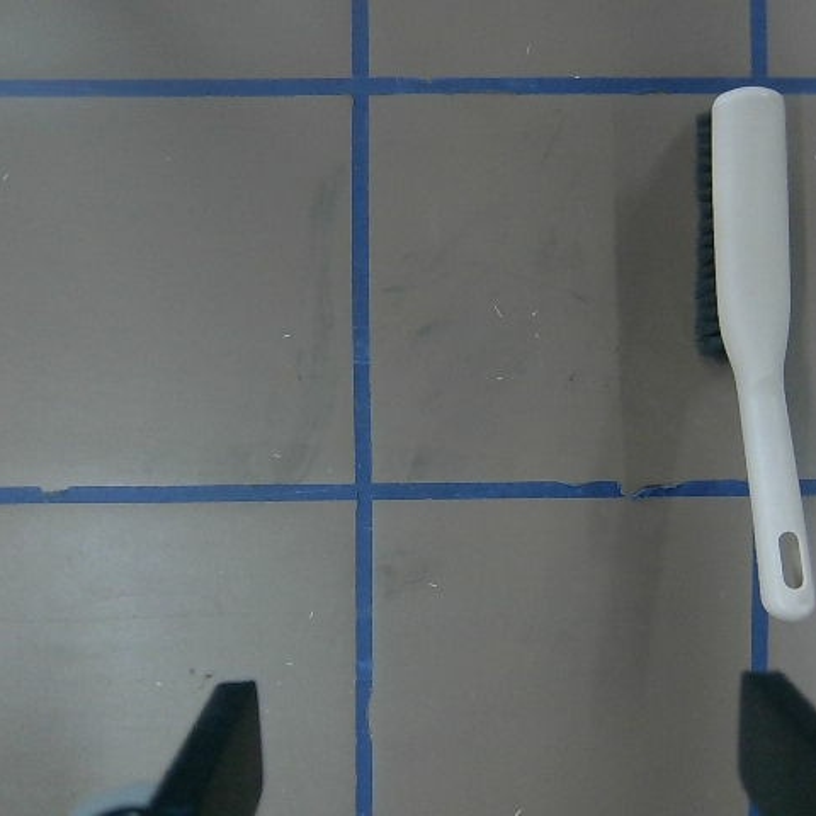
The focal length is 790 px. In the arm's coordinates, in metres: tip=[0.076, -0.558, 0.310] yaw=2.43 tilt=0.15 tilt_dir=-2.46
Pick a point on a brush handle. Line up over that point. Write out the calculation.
Brush handle: at (747, 114)
Spot straight below the gripper: (447, 529)
Gap right in the image ≈ 0.157 m
Gap up in the image ≈ 0.219 m
Image right, in the arm's axes = (cos(yaw), sin(yaw)) = (cos(2.43), sin(2.43)) = (-0.757, 0.653)
Image up, in the arm's axes = (-sin(yaw), cos(yaw)) = (-0.653, -0.757)
Move = gap right · image right + gap up · image up = 0.157 · (-0.757, 0.653) + 0.219 · (-0.653, -0.757) = (-0.262, -0.063) m
New position = tip + move = (0.076, -0.558) + (-0.262, -0.063) = (-0.186, -0.621) m
Length of the move = √((-0.262)² + (-0.063)²) = 0.269 m
Lined up to begin with (within 0.02 m)? 0.269 ≥ 0.02, so no
